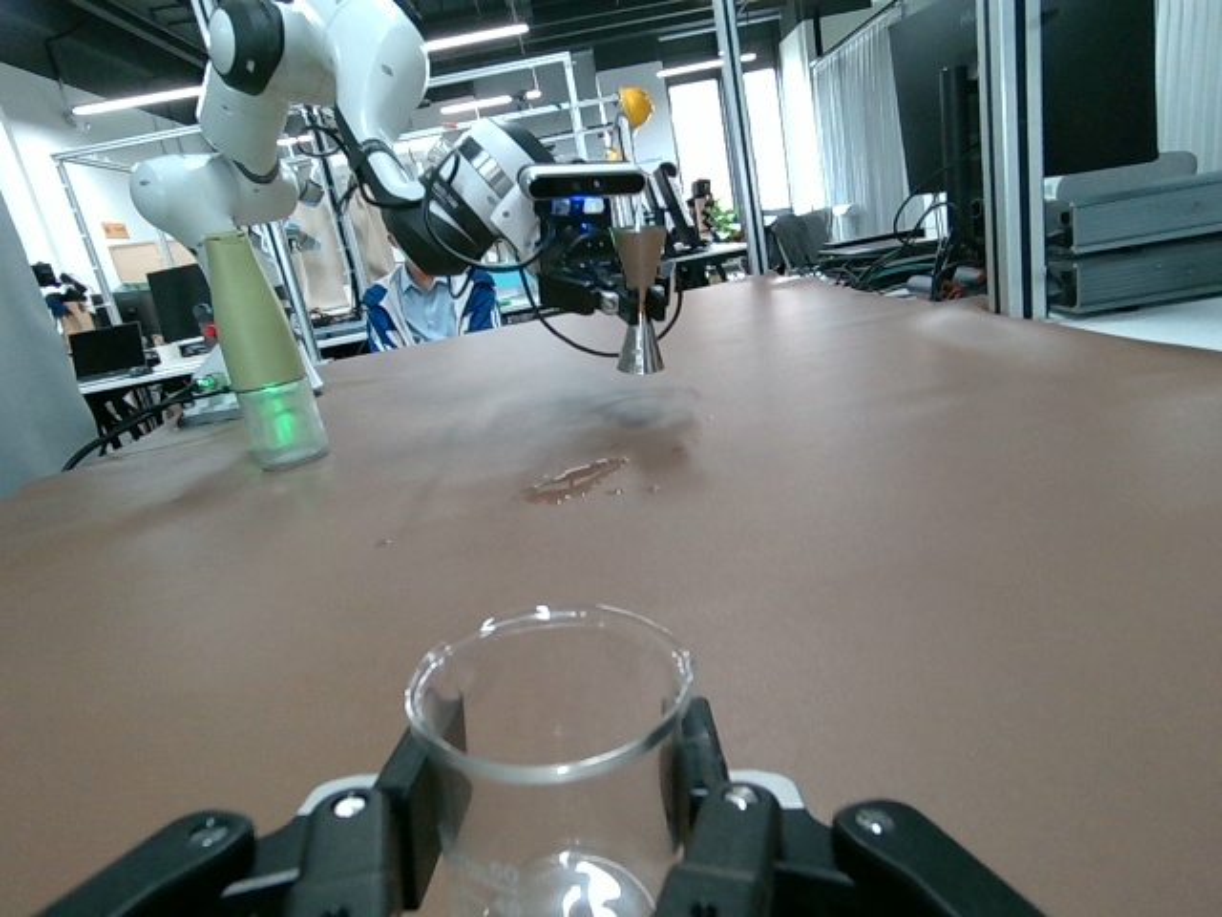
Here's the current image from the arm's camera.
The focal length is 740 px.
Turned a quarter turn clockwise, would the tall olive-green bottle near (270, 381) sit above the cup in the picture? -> Yes
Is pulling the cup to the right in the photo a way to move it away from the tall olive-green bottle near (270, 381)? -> Yes
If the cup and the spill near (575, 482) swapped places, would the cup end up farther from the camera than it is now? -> Yes
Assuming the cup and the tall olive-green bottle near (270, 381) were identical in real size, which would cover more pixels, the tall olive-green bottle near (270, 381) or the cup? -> The cup
